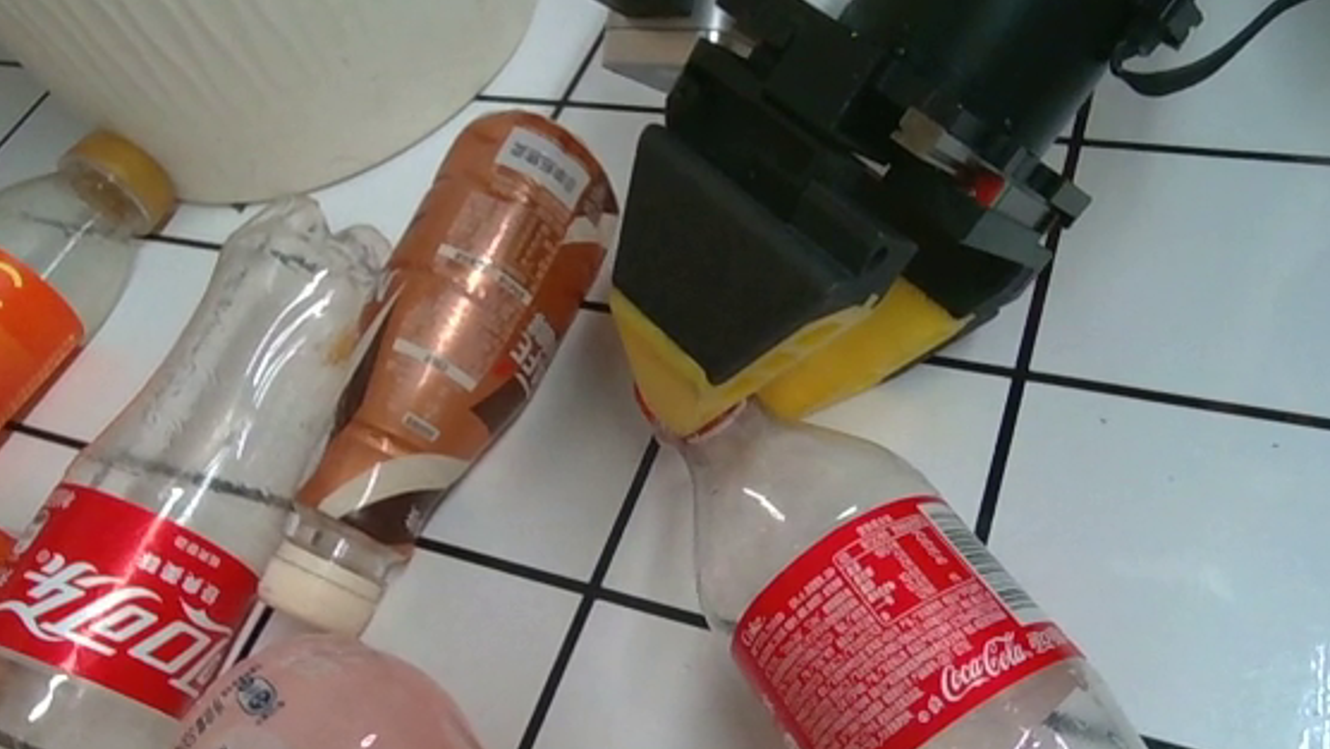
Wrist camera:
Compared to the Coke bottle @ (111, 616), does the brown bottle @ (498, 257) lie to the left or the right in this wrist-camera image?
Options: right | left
right
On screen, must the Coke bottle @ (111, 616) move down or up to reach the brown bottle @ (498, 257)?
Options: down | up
up
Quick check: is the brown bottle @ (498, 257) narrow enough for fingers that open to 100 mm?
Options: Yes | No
Yes
